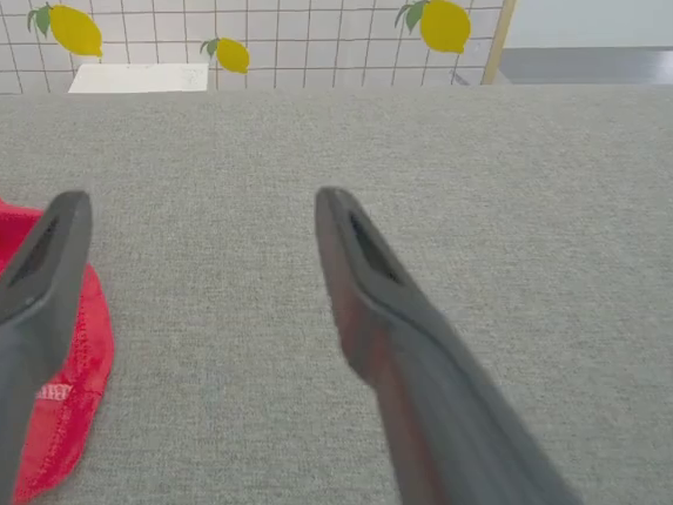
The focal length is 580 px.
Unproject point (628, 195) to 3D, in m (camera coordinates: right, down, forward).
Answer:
(0.155, -0.033, 0.359)

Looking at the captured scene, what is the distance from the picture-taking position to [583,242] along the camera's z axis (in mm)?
322

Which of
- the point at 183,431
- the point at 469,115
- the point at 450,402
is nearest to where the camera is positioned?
the point at 450,402

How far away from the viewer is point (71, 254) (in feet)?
0.287

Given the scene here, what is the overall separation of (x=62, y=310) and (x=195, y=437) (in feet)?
0.493

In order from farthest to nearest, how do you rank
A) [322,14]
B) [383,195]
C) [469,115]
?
1. [322,14]
2. [469,115]
3. [383,195]

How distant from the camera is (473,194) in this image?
34.3cm

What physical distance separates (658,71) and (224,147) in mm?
1177

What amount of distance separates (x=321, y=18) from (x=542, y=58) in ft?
1.705

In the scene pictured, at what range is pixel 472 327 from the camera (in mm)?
274

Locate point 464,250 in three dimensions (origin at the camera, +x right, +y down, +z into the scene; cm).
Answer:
(6.0, -0.2, 30.7)

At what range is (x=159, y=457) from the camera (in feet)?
0.699

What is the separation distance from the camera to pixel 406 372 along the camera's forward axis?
0.079 metres

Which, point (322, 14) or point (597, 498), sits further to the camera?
point (322, 14)

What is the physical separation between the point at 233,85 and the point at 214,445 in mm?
801

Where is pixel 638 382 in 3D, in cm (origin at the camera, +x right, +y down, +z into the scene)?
(11.4, 4.9, 26.7)

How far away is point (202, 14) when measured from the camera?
0.835 meters

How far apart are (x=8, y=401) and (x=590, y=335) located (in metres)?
0.256

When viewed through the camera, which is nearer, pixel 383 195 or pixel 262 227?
pixel 262 227

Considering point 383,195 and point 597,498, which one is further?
point 383,195

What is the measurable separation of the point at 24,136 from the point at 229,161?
14.6cm

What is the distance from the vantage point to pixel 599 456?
242 millimetres

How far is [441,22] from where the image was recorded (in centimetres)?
91.9
